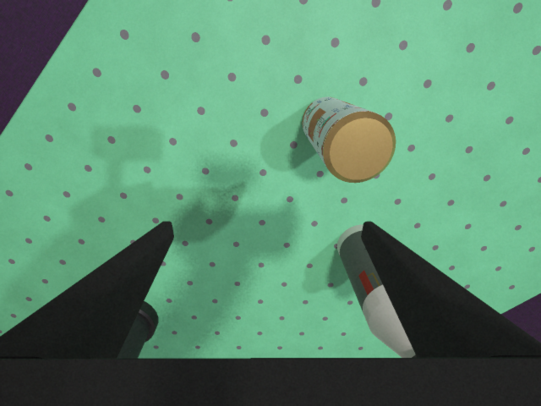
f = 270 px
Question: please estimate depth for pixel (106, 56)
Answer: It's about 28.7 cm away.

Question: please estimate depth for the can at (349, 139)
Answer: It's about 19.4 cm away.

Question: please estimate depth for pixel (156, 279)
Answer: It's about 41.4 cm away.

Question: please estimate depth for pixel (521, 96)
Answer: It's about 31.0 cm away.

Question: please estimate depth for pixel (155, 123)
Answer: It's about 31.7 cm away.

